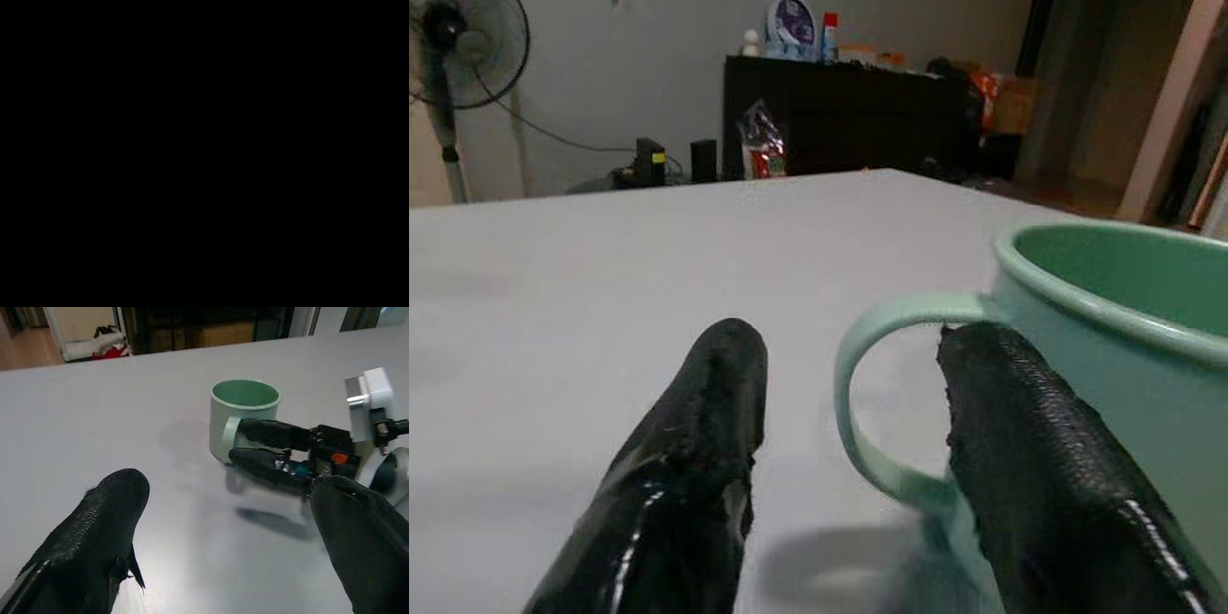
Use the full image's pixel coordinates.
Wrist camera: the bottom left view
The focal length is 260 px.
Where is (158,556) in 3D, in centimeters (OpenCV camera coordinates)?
(-4.1, 8.3, 22.8)

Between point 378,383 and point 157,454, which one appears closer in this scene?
point 378,383

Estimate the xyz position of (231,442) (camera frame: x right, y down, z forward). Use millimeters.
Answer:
(26, -19, 269)

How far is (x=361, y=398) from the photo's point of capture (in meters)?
0.182

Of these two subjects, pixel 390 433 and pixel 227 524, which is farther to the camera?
pixel 227 524

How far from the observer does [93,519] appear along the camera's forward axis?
2.59 inches

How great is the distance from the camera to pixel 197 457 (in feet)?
1.079

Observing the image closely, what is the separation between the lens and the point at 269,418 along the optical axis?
28.2 centimetres

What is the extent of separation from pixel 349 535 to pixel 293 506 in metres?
0.203

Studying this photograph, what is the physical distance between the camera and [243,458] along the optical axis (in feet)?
0.794

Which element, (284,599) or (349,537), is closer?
(349,537)

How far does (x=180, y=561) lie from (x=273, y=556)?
0.080 meters

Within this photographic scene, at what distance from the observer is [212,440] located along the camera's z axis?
1.034 feet

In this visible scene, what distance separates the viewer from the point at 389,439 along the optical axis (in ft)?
0.575

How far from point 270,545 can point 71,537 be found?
20.6 centimetres

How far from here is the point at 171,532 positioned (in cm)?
24.6

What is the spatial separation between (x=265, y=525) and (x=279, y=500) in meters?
0.038
